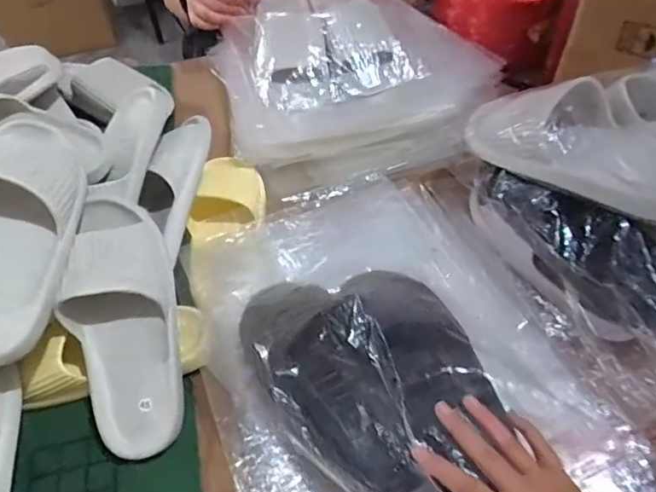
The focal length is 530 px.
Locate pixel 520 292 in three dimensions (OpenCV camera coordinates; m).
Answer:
(0.215, 0.052, 0.592)

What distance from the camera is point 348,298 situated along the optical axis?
1.604 ft

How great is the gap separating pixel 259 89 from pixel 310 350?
43.2cm

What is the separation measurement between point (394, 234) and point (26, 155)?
1.362ft

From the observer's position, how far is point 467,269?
2.020 ft

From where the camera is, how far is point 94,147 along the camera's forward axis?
614 millimetres

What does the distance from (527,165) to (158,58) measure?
6.137 feet

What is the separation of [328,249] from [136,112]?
11.34 inches

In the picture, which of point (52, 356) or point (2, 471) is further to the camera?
point (52, 356)

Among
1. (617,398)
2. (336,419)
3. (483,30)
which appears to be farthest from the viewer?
(483,30)

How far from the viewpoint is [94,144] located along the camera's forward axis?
0.615 meters

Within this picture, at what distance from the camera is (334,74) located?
76.4 cm

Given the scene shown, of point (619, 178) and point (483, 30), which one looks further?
point (483, 30)

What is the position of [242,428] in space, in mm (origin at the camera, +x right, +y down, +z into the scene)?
(-83, 177, 507)

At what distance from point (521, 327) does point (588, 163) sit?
18.0 centimetres

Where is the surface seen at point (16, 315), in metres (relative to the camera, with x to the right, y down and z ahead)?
(-0.287, 0.064, 0.478)

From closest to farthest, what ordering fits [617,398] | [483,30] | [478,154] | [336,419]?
[336,419] → [617,398] → [478,154] → [483,30]

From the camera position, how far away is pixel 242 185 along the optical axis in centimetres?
70.7

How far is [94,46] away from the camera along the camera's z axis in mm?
1914

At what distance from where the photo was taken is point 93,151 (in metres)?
0.611

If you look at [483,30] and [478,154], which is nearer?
[478,154]

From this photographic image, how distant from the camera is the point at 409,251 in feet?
2.117

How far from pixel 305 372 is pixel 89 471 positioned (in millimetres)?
244
